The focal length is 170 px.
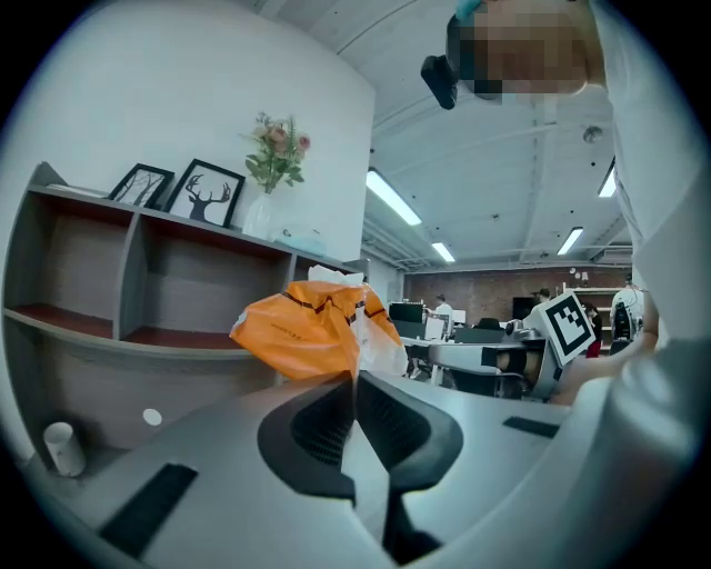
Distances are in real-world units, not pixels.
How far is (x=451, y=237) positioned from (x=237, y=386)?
4.106 metres

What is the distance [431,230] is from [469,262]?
1.888 meters

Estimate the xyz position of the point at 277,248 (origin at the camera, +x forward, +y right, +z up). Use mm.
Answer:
(330, -164, 77)

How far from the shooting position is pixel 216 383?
0.300 meters

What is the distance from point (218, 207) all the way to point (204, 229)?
0.388 feet

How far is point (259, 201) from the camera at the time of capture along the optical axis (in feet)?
1.087

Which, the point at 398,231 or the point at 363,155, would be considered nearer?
the point at 363,155

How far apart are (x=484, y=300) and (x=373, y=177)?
14.438 feet

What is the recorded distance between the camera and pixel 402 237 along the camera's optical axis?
3.636m

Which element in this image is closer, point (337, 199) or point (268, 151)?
point (268, 151)

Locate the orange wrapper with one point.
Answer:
(302, 330)

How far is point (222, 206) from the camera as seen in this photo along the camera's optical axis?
30.9 centimetres

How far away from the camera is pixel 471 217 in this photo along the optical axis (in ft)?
8.257

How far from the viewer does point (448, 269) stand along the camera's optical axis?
4.424 metres

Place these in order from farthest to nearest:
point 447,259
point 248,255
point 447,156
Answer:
1. point 447,259
2. point 447,156
3. point 248,255

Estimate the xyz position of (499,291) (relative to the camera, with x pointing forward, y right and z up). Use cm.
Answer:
(374.8, 393.1, -19.2)

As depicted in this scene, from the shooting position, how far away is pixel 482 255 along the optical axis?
3.740 metres

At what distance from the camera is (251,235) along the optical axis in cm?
31.1
